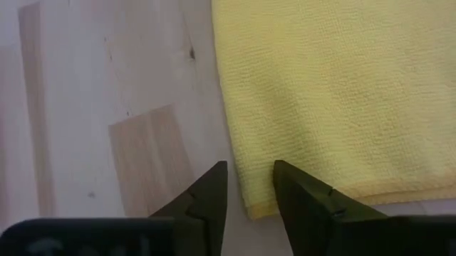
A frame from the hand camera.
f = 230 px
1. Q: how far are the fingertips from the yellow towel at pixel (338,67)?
It measures 65 millimetres.
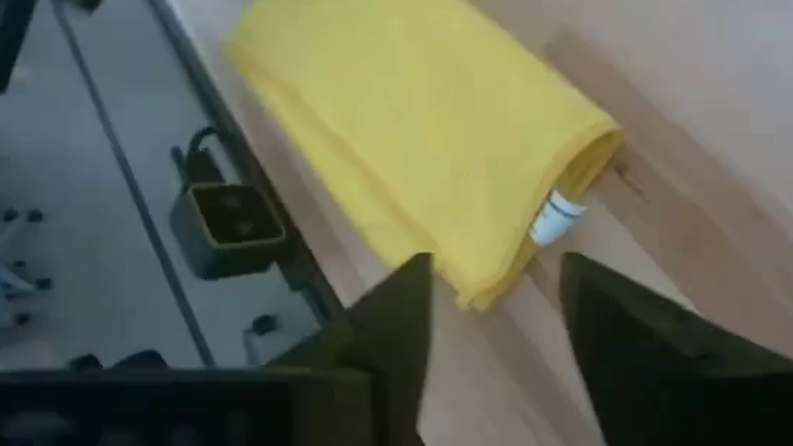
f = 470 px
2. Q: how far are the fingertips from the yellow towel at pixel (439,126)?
It measures 108 millimetres.
